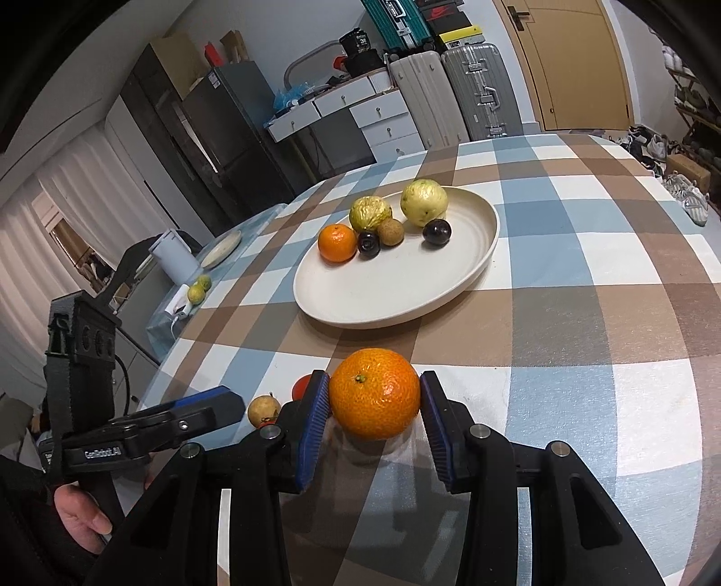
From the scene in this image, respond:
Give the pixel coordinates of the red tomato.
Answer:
(300, 387)

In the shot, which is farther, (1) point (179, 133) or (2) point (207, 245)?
(1) point (179, 133)

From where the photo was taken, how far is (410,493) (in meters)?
0.12

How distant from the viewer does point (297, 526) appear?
12.7 centimetres

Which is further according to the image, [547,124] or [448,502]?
[547,124]

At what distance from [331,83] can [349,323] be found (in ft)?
7.02

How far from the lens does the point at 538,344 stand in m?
0.15

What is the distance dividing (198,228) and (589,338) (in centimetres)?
367.6

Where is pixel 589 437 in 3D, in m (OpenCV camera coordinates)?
(0.111, 0.065, 0.098)

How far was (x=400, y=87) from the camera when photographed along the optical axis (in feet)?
4.25

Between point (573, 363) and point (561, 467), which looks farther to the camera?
point (573, 363)

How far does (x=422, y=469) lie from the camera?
5.08 inches

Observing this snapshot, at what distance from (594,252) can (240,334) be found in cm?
36.8

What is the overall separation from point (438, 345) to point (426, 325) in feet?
0.07

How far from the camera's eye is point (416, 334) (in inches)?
7.67

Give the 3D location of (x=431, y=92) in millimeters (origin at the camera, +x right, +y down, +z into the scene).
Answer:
(357, -1346, 1277)

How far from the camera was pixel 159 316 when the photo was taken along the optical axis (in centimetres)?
87.7

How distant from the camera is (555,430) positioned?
111mm
